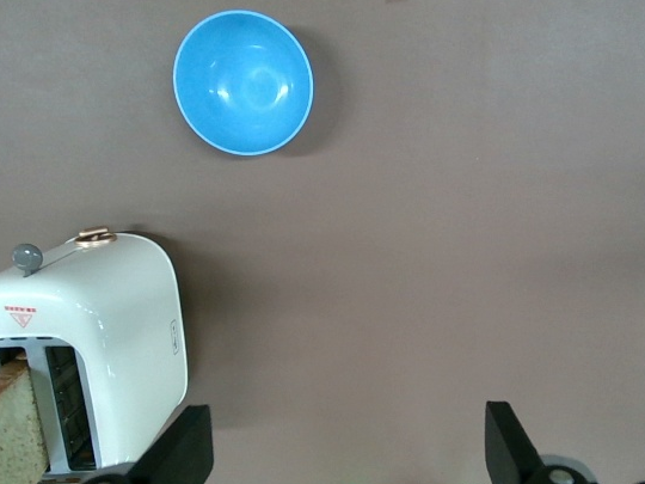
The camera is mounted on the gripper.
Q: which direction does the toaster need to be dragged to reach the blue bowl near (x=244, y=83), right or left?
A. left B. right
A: B
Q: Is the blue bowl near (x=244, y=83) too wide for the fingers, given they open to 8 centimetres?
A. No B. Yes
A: B
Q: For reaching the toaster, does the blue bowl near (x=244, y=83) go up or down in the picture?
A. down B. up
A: A
